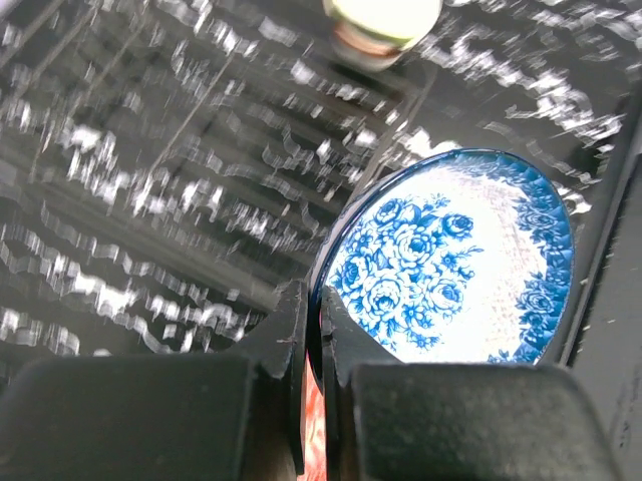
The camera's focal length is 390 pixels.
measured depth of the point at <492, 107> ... 0.456 meters.
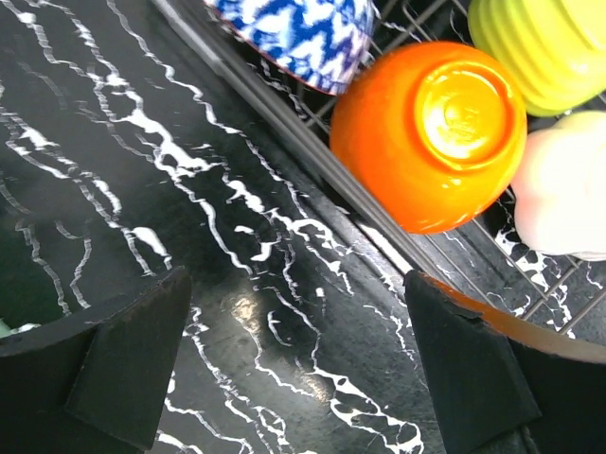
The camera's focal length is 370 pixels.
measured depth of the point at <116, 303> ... 0.103 meters.
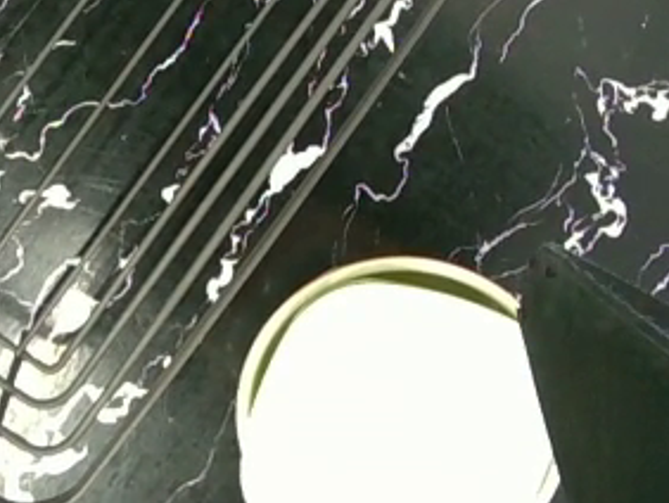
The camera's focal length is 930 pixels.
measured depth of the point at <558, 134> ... 0.422 meters.
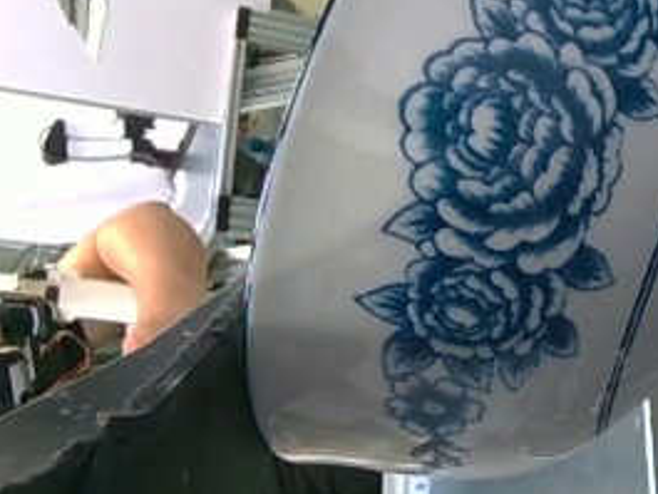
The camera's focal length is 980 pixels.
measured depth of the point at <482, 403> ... 0.121 meters.
